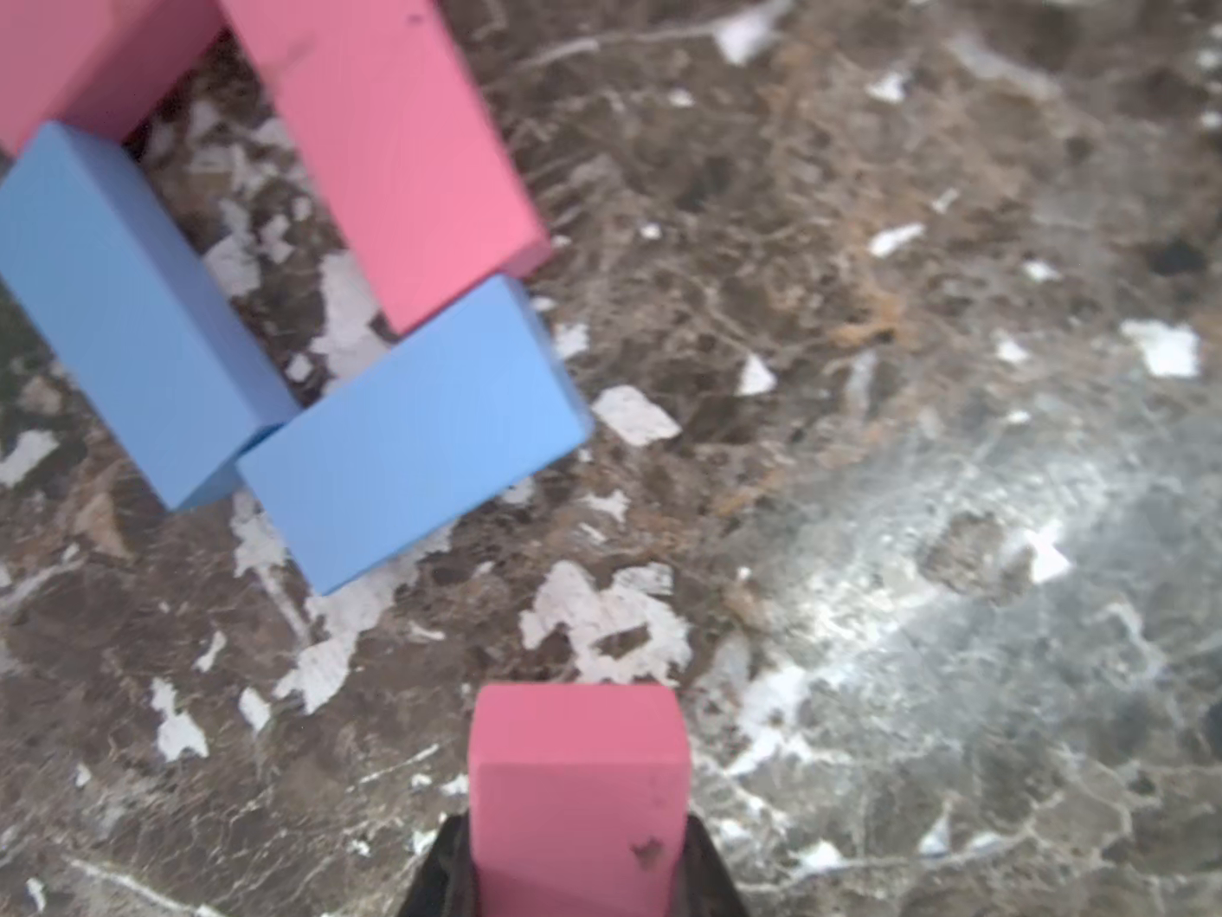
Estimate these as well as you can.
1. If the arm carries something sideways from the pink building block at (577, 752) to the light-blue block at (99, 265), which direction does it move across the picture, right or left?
left
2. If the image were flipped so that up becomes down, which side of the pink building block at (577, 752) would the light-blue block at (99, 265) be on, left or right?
left
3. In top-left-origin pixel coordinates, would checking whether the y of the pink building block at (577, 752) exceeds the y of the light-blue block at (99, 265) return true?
yes
